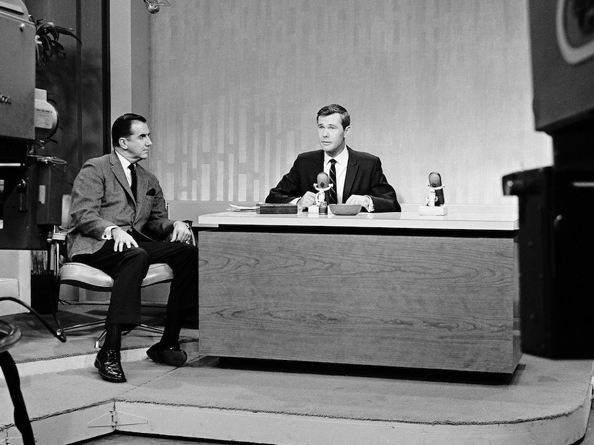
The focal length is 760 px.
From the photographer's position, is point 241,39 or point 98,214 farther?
point 241,39

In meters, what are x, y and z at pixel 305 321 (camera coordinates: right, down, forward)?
(0.04, 0.42, 3.21)

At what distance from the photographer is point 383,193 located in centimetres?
422

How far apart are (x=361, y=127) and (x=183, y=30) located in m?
1.47

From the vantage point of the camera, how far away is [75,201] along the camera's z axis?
141 inches

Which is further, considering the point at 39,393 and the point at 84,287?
the point at 84,287

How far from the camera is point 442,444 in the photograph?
2.52 metres

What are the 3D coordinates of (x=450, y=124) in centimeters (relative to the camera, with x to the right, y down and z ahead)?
(103, -66, 508)

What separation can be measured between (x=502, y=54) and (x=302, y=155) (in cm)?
160

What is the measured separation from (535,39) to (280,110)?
14.7 ft

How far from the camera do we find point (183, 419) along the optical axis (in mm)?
2730

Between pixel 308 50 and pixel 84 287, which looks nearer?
pixel 84 287

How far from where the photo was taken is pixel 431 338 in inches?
121

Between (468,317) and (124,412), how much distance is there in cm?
138

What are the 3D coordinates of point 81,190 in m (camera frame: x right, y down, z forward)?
(-1.04, -0.16, 3.59)

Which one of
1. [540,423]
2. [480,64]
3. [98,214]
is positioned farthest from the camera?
[480,64]

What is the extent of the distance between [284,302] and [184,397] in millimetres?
621

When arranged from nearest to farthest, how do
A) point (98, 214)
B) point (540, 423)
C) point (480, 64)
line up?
point (540, 423)
point (98, 214)
point (480, 64)

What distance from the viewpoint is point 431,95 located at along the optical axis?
5.10m

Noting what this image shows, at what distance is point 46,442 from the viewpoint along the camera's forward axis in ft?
8.36

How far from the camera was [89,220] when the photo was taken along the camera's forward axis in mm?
3537

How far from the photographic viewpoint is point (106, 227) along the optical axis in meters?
3.50

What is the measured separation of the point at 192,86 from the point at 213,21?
0.49 m
